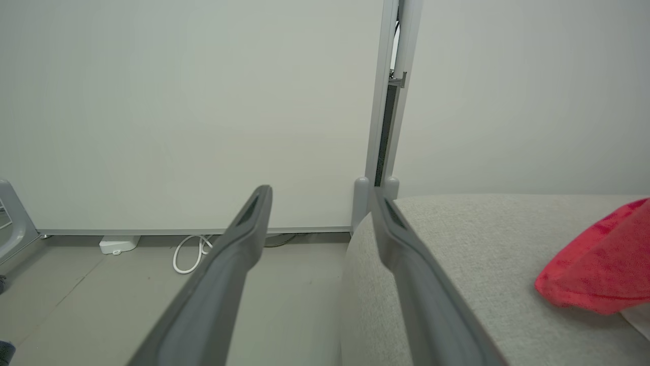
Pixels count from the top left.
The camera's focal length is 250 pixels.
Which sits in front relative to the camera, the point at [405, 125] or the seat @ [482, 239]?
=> seat @ [482, 239]
